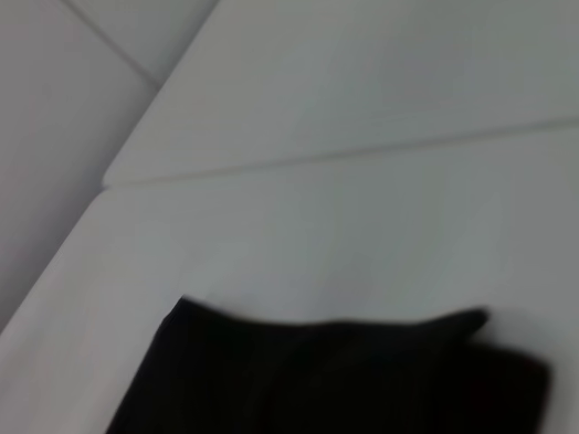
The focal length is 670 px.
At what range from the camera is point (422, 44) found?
1.813 feet

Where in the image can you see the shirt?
(324,406)

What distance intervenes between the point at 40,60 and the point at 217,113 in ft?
0.849

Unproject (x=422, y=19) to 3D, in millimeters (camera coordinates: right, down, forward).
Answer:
(115, -171, 579)

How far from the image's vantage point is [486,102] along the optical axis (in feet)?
1.481

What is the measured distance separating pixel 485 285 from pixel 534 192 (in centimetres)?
6.3

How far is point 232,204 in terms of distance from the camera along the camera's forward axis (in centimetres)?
59.4

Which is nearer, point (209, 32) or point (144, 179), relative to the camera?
point (144, 179)

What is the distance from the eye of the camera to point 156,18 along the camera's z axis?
94.6 centimetres

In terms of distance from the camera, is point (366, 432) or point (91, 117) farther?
point (91, 117)

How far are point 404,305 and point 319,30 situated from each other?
0.406 metres

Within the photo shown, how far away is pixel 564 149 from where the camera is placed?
380 mm

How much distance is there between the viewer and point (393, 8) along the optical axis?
628 mm

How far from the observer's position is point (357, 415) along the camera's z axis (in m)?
0.342

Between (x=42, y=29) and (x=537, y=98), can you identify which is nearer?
(x=537, y=98)

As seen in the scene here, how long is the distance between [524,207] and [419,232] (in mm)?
68

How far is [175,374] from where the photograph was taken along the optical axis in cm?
46.0

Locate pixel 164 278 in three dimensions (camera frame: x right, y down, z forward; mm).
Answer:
(-109, 54, 592)
